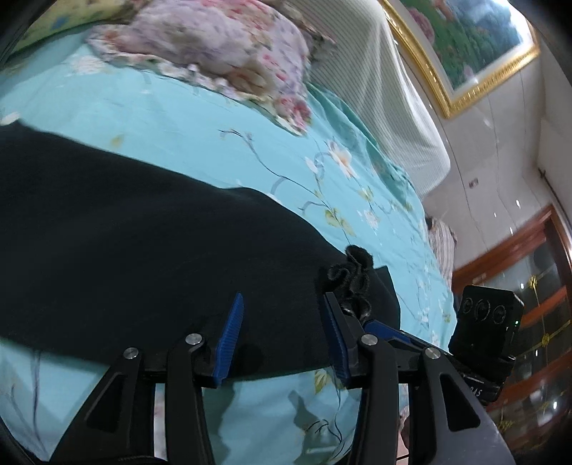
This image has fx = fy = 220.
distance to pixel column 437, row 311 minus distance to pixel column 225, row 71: 0.232 m.
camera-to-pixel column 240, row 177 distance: 0.237 m.
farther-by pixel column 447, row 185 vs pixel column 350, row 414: 1.011 m.
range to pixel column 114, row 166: 0.126 m.
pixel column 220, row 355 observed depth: 0.071 m.
